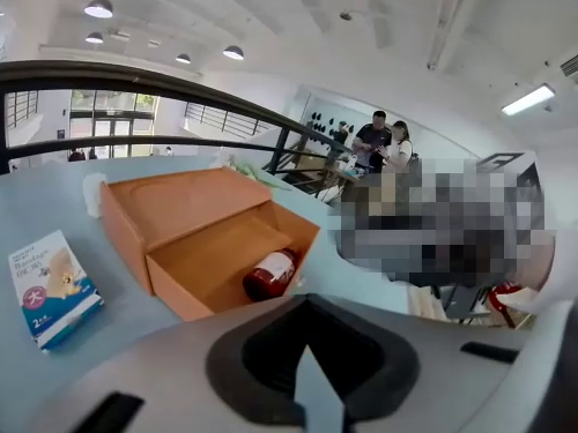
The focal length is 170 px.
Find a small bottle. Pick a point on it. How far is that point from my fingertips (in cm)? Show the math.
Where the fingertips would meet: at (315, 291), depth ~ 11.0 cm
Small bottle: at (271, 274), depth ~ 19.2 cm
Ahead = object depth - fingertip depth = 19.2 - 11.0 = 8.2 cm
Right of the fingertips ~ -4.5 cm
Down from the fingertips ~ 1.9 cm
Distance = sqrt(ahead**2 + right**2 + down**2) = sqrt(8.2**2 + (-4.5)**2 + 1.9**2) = 9.5 cm
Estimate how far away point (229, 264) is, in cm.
23.1
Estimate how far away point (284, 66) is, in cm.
356.2
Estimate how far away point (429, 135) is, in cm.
301.0
